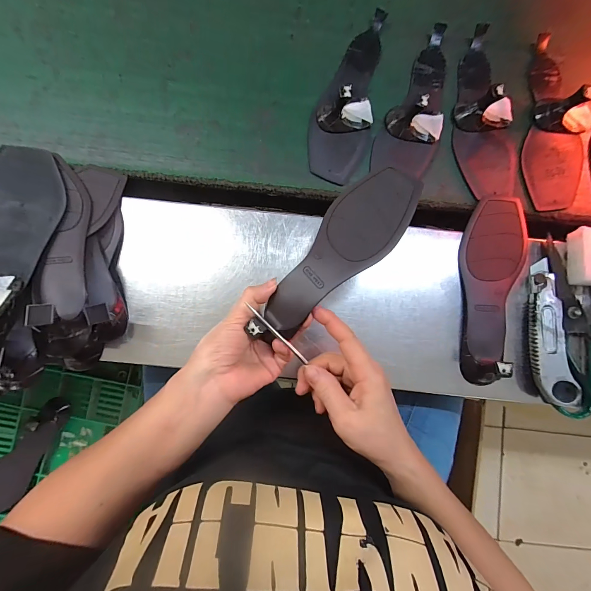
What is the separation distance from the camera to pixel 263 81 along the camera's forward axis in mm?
405

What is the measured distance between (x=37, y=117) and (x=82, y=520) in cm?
47.1

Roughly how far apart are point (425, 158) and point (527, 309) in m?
0.225

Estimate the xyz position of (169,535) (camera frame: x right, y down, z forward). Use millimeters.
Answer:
(-73, 139, 177)

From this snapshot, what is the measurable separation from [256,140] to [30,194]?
265mm

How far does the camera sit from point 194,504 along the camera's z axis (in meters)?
0.196

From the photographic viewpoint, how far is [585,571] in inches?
45.37

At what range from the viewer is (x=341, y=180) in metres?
0.391

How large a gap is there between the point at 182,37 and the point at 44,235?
1.031 feet

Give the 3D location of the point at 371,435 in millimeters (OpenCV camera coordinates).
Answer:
(65, 120, 262)

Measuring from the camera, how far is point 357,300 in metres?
0.365

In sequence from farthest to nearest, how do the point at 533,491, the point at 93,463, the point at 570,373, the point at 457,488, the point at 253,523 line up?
the point at 533,491 → the point at 457,488 → the point at 570,373 → the point at 93,463 → the point at 253,523

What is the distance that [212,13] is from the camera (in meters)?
0.406

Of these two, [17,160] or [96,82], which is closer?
[17,160]

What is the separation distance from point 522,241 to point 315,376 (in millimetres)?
308

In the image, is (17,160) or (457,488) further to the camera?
(457,488)

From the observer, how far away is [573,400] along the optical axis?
333mm

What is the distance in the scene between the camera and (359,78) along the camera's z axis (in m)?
0.402

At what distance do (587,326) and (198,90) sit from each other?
56.3 cm

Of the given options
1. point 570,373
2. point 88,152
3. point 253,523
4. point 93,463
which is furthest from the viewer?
point 88,152

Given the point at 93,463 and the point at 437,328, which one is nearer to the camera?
the point at 93,463

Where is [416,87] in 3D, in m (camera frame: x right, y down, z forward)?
(0.162, -0.280, 0.410)

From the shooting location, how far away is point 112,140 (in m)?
0.395
